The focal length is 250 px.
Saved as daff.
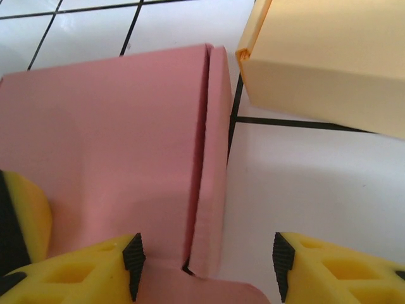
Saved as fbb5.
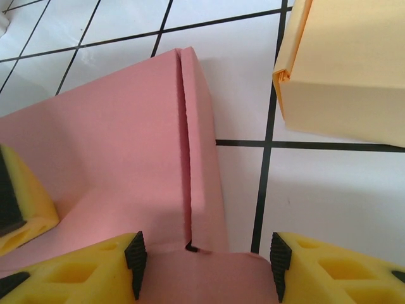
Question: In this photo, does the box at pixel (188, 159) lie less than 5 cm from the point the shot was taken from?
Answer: no

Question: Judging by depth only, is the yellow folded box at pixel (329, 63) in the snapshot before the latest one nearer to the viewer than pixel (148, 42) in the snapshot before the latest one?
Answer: yes

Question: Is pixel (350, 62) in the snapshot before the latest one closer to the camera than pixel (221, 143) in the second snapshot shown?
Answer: yes

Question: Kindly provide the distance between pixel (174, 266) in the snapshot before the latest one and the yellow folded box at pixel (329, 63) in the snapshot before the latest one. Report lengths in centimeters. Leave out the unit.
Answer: 10.1

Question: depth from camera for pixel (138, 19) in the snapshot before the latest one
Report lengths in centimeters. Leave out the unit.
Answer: 20.4

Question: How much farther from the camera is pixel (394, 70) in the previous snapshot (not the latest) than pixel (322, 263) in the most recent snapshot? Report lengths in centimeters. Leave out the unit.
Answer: 2.1

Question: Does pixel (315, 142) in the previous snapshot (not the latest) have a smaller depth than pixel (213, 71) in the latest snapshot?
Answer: yes

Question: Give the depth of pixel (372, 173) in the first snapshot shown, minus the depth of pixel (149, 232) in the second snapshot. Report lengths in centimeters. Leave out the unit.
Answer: 2.1

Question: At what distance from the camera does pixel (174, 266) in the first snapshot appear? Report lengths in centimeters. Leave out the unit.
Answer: 9.7

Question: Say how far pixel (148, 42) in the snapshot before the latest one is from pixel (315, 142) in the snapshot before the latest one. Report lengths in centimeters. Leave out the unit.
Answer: 14.3

